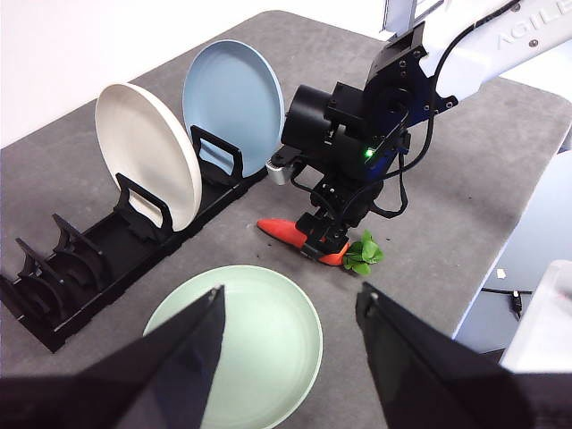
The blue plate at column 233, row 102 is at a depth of 62.6 cm.
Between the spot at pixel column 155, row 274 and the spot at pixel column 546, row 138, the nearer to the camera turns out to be the spot at pixel column 155, row 274.
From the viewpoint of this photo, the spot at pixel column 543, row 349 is 44.9 cm away.
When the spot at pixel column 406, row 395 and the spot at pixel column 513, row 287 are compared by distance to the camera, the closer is the spot at pixel column 406, row 395.
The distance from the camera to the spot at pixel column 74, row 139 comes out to 74.9 cm.
